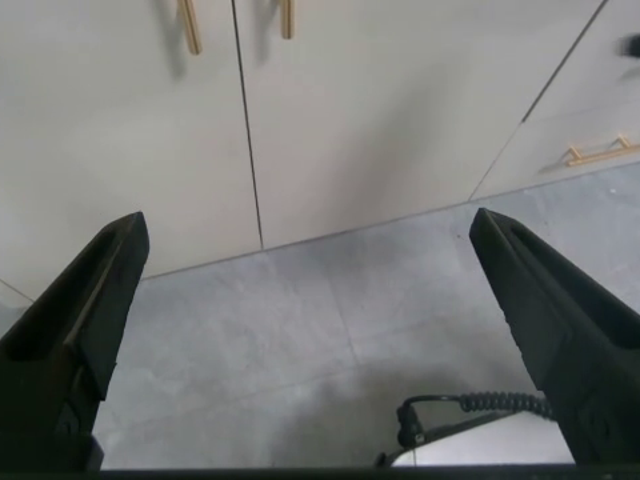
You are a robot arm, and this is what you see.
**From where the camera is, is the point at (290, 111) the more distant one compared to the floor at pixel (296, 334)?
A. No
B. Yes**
A

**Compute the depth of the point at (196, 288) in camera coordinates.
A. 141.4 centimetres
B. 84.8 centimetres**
B

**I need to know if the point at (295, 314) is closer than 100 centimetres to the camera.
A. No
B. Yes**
B

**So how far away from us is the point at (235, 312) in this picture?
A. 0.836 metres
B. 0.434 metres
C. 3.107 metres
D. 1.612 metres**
A

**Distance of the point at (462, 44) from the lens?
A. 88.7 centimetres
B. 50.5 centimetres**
B

